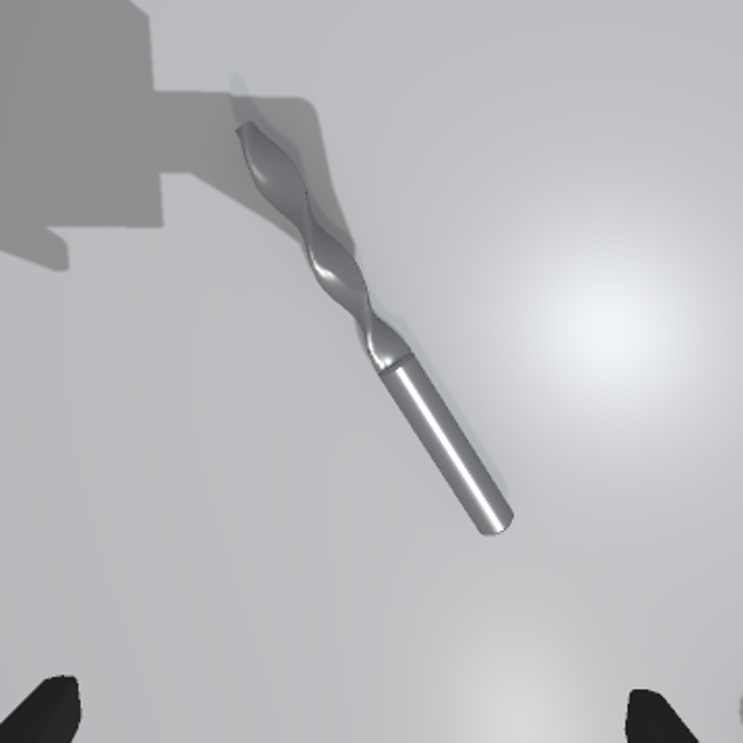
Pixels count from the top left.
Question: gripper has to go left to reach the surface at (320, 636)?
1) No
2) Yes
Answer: 2

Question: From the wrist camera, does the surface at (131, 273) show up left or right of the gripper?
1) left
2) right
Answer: 1

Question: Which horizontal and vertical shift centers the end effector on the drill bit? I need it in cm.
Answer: Right: 0.1 cm, then up: 1.2 cm.

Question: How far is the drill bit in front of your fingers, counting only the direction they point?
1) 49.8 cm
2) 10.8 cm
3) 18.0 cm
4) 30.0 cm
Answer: 2

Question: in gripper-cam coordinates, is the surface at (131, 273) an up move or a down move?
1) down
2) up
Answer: 2

